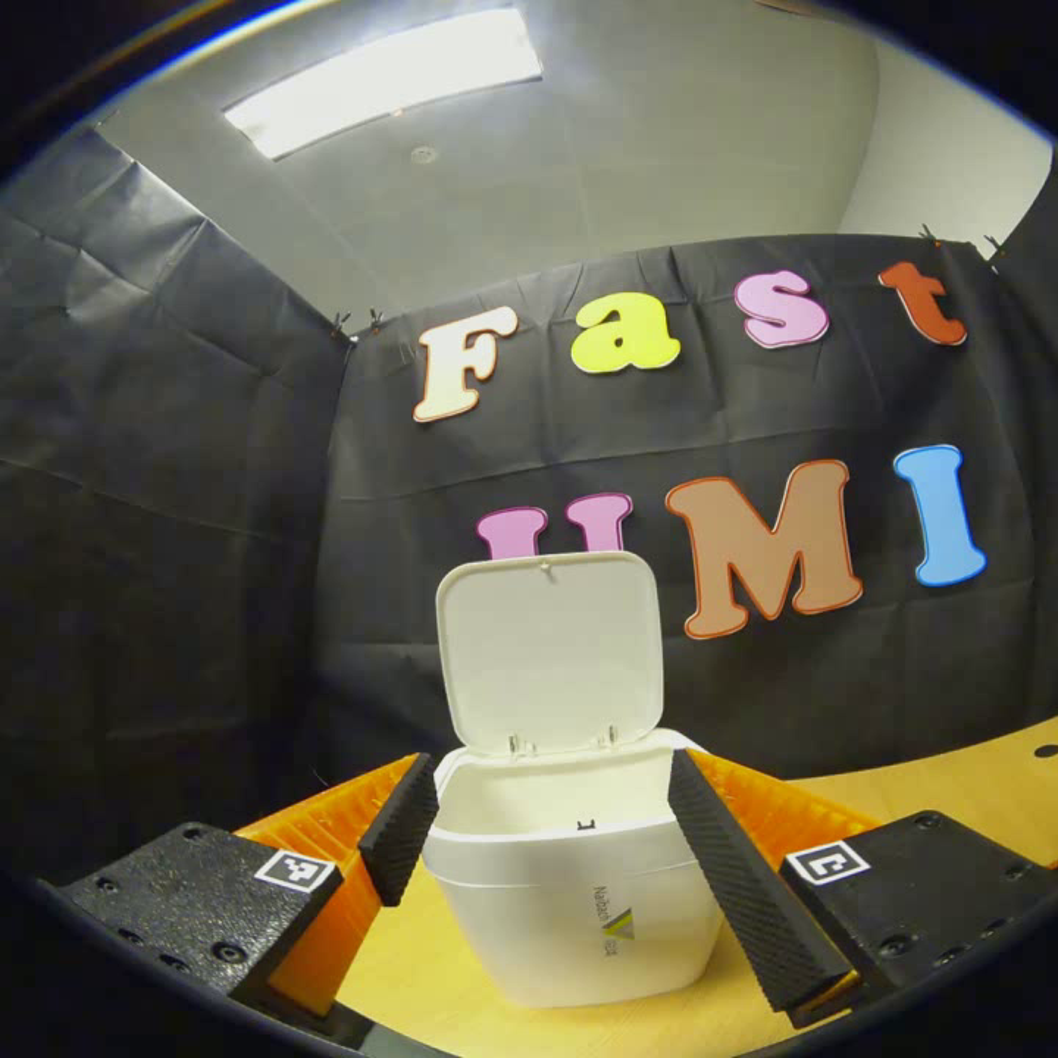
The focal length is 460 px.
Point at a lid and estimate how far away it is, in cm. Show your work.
Pixel: (548, 629)
Edges: (443, 662), (660, 644)
Apparent size = √((660 - 443)² + (662 - 644)²) = 218 px
True size ≈ 18.6 cm
Distance from the camera = focal length × true size / apparent size = 460 × 18.6 / 218 = 39.2 cm
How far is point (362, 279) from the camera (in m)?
2.08
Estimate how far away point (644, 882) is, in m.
0.20
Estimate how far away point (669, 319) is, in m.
0.85
